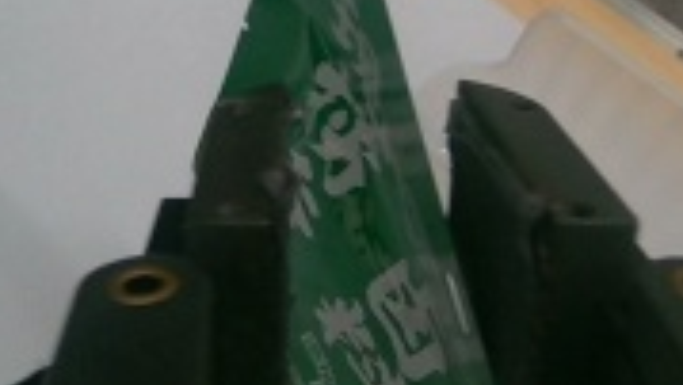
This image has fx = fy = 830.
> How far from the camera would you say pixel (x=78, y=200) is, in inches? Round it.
Its depth is about 14 in.
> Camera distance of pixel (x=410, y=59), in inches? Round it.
The depth is 16 in.
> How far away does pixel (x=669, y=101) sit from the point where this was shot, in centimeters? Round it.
I'd estimate 30 cm.
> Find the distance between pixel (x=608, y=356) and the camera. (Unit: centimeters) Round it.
About 8 cm.
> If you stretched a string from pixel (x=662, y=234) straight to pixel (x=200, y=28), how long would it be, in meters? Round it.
About 0.22 m.
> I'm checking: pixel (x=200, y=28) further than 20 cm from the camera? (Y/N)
Y
